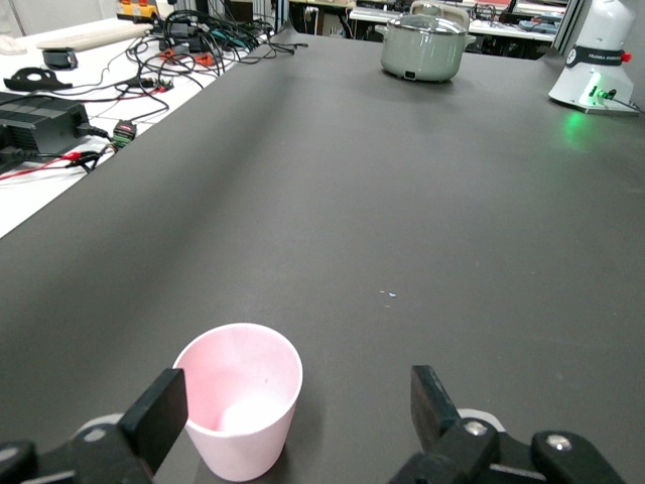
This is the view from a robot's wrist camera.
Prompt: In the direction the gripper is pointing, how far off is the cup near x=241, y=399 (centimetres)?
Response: 12.2 centimetres

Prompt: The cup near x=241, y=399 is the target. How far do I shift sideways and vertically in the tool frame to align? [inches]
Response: left 2.1 inches; down 2.5 inches

